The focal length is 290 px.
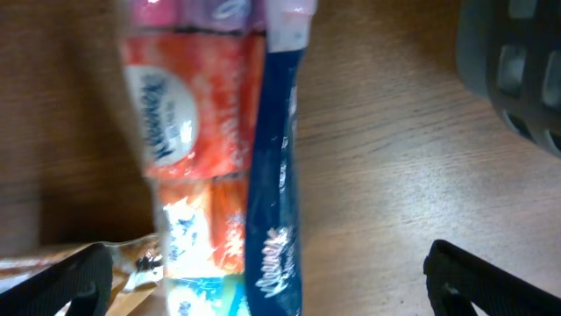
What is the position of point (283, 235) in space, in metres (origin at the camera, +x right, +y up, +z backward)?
(0.001, -0.034, -0.126)

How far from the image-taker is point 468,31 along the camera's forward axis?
14.5cm

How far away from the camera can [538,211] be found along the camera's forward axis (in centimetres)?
21.7

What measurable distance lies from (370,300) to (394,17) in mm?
216

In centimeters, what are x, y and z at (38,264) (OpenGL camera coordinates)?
(-11.4, -5.0, -13.3)

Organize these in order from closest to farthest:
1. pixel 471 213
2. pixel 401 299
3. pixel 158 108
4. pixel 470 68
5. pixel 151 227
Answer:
pixel 158 108
pixel 470 68
pixel 151 227
pixel 471 213
pixel 401 299

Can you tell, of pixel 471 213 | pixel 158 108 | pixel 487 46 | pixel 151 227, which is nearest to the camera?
pixel 158 108

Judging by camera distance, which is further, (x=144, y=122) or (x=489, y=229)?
(x=489, y=229)

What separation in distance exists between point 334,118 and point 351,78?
0.025 meters

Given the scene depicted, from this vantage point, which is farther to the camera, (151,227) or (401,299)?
(401,299)

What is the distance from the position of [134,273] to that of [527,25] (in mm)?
247

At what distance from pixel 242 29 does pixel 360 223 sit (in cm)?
16.0

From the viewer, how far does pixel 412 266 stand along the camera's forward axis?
229mm

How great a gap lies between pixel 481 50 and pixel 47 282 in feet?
0.612

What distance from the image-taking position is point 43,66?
144 mm

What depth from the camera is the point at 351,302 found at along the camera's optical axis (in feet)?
0.786

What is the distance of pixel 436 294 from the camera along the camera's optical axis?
0.295ft

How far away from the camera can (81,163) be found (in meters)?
0.167

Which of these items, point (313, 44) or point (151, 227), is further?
point (151, 227)

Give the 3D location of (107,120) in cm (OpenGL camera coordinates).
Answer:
(-9.7, 2.1, -15.8)

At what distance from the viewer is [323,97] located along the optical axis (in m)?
0.164

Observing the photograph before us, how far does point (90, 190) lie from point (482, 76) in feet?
0.754

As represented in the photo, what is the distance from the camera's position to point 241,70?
0.097m
